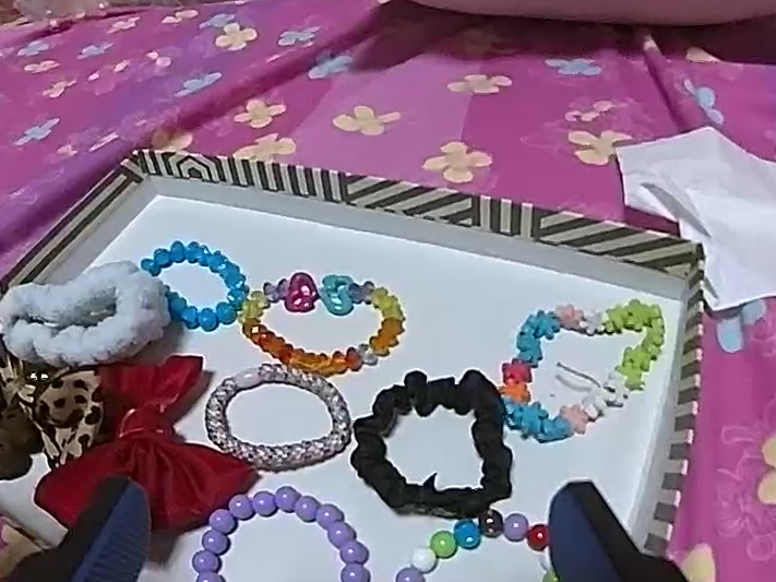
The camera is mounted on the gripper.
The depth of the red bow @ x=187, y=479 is 0.25 meters.
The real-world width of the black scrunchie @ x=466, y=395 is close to 0.06 meters.
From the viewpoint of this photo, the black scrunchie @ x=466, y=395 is 0.26 meters away.
